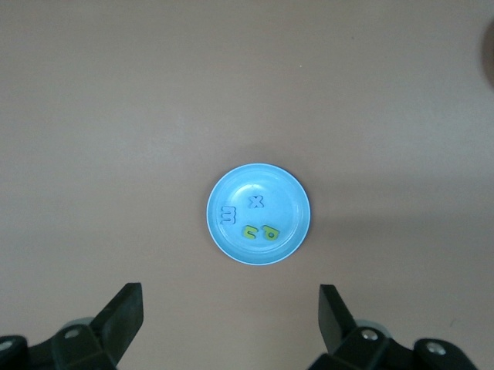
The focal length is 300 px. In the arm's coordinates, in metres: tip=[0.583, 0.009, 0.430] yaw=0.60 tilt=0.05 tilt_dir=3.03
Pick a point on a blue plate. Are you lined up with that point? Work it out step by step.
Blue plate: pixel (258, 213)
Spot straight below the gripper: (253, 207)
Error right in the image ≈ 0.010 m
Error up in the image ≈ -0.013 m
Image right, in the arm's axes = (cos(yaw), sin(yaw)) = (cos(0.60), sin(0.60)) = (0.825, 0.565)
Image up, in the arm's axes = (-sin(yaw), cos(yaw)) = (-0.565, 0.825)
Move = error right × image right + error up × image up = 0.010 × (0.825, 0.565) + (-0.013) × (-0.565, 0.825) = (0.016, -0.005) m
Goal = tip + move = (0.583, 0.009) + (0.016, -0.005) = (0.599, 0.004) m
Distance to move = √(0.016² + (-0.005)²) = 0.017 m
Lined up (within 0.02 m)? 0.017 < 0.02, so yes
